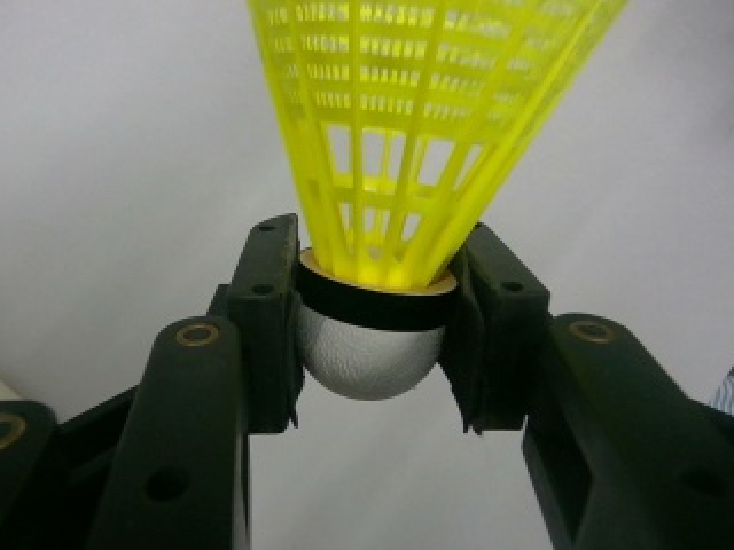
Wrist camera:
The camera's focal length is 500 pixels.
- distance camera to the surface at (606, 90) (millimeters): 256
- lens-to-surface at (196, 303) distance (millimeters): 208
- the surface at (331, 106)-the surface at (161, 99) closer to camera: surface at (331, 106)
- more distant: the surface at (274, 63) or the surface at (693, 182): surface at (693, 182)
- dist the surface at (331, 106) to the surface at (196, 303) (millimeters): 154
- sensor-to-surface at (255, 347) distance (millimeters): 79
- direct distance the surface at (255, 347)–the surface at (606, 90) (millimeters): 246
